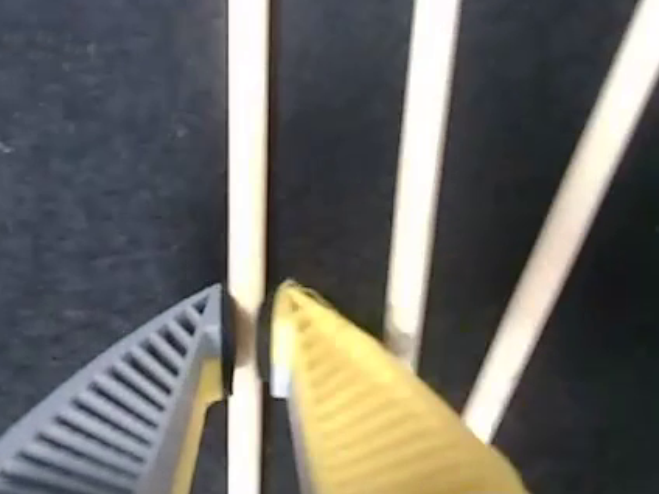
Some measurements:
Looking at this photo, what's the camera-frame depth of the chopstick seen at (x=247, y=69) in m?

0.106 m

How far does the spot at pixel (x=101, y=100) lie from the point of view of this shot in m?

0.103 m

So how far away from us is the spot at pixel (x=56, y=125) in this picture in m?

0.104 m

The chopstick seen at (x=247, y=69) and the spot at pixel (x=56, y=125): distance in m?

0.030 m

